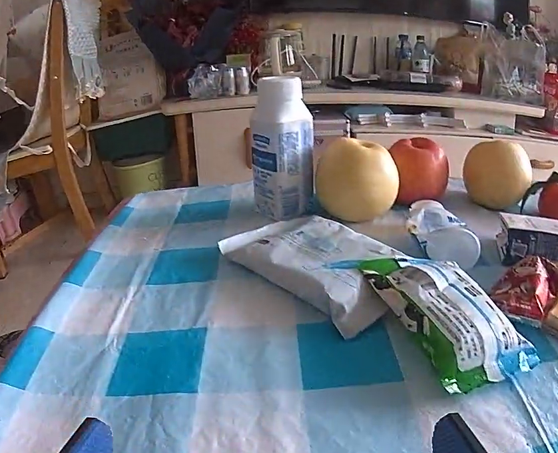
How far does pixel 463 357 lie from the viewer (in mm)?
188

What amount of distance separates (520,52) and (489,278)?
1.508m

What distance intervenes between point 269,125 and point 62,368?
25.9 centimetres

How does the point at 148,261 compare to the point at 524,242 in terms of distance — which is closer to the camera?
the point at 524,242

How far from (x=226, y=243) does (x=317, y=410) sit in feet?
0.559

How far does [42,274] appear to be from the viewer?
4.175 feet

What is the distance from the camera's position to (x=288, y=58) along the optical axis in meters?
1.375

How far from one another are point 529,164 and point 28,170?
4.358ft

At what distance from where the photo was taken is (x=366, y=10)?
1467 millimetres

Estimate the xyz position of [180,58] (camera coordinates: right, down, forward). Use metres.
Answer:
(-0.336, -0.606, 1.338)

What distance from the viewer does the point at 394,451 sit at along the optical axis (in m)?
0.161

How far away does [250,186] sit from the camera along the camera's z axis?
0.493m

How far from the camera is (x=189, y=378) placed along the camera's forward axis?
21.2 cm

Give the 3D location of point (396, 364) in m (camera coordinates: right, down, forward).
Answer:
(0.067, 0.076, 0.214)

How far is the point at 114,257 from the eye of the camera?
35.0 centimetres

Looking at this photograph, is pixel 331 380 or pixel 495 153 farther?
pixel 495 153

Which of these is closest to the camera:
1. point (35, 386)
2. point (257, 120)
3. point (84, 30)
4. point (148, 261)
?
point (35, 386)
